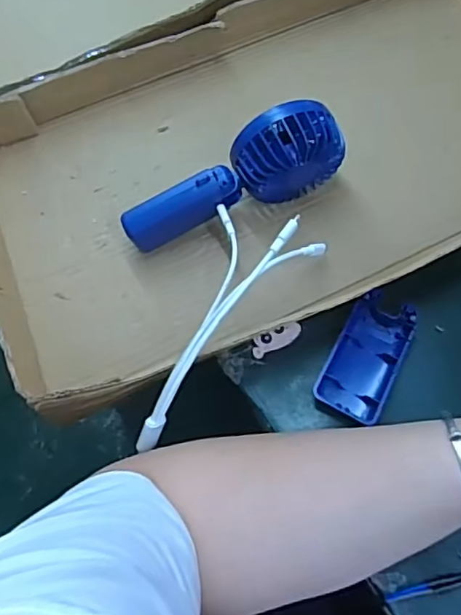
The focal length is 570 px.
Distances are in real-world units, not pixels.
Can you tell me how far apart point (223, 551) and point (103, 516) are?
0.289 feet

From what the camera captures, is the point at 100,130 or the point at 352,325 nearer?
the point at 352,325

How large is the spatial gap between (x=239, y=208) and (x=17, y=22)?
35.3cm

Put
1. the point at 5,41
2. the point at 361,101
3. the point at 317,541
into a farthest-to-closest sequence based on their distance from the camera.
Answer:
the point at 5,41, the point at 361,101, the point at 317,541

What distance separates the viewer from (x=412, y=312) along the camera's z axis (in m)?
0.423

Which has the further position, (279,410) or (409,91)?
(409,91)

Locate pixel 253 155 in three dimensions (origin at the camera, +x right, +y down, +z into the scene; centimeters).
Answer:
(1.7, -11.6, 42.0)

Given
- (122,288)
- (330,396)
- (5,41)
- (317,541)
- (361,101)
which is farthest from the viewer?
(5,41)

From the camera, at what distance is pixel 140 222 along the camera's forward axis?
0.442m

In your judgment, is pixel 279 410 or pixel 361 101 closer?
pixel 279 410

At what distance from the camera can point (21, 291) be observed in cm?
46.7

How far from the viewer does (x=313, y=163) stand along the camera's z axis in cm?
43.7

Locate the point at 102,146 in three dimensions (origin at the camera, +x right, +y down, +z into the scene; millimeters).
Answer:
(-118, -150, 514)

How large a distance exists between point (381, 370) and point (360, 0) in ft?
1.263

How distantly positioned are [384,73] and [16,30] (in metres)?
0.398

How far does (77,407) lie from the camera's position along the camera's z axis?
0.383 m

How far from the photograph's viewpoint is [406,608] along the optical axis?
0.369 metres

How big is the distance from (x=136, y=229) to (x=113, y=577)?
266 millimetres

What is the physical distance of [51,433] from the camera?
3.842 feet

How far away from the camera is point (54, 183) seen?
50.3 cm

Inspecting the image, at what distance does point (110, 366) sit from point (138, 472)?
0.101 metres

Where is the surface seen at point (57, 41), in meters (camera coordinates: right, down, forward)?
(-0.191, -0.292, 0.593)

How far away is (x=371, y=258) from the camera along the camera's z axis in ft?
1.480
